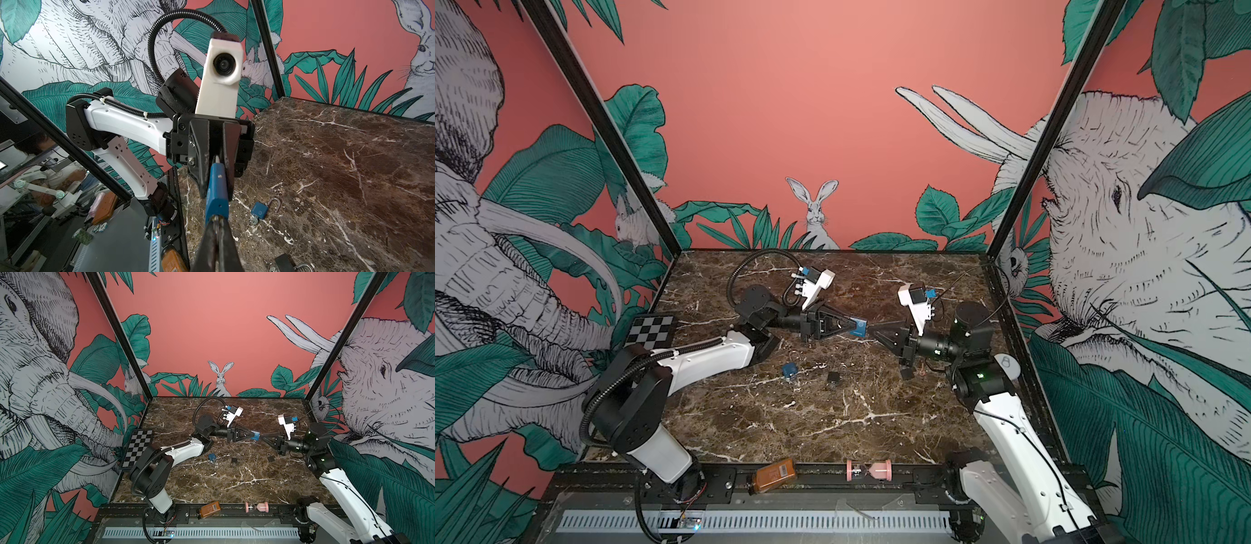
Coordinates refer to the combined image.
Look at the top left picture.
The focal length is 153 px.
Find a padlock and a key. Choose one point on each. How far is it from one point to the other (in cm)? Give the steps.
Padlock: at (217, 186), depth ≈ 9.8 cm
Key: at (215, 218), depth ≈ 8.8 cm
Difference in the image plane ≈ 1.5 cm
Depth difference = 9.8 - 8.8 = 1.0 cm
Straight-line distance = √(difference in the image plane² + depth difference²) = √(1.5² + 1.0²) = 1.8 cm
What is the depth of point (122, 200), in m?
0.791
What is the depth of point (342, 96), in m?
0.590
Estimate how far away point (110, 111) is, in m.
0.315
